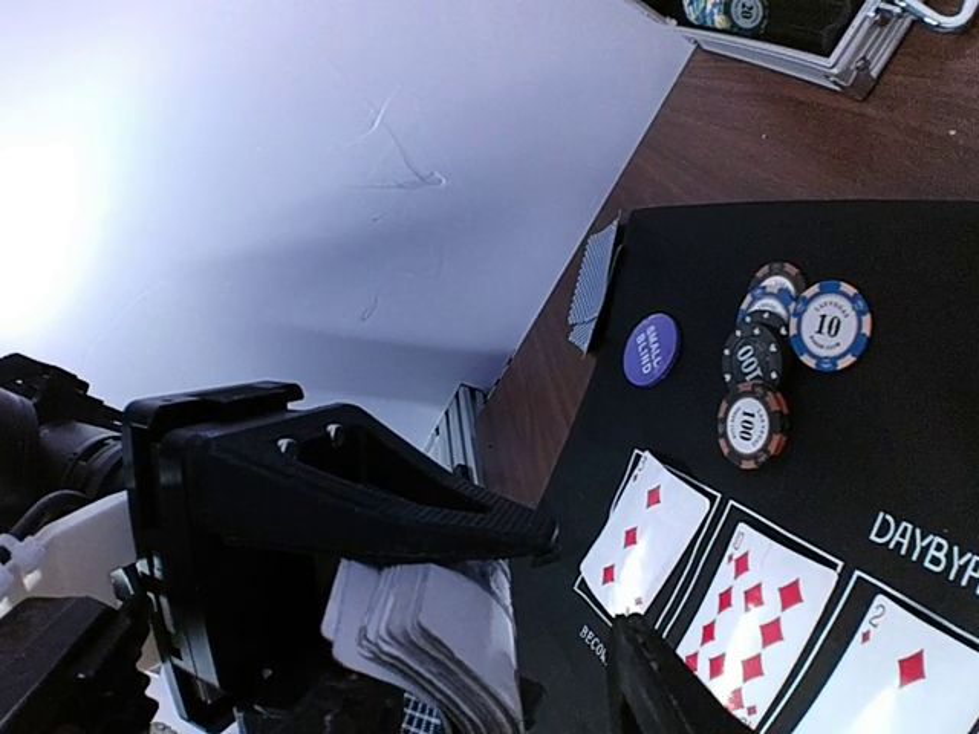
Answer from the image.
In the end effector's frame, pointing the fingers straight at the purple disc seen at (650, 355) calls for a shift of 9.2cm to the right and 3.0cm down.
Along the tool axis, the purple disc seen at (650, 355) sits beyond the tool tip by 22.0cm.
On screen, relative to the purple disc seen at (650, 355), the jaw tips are lower.
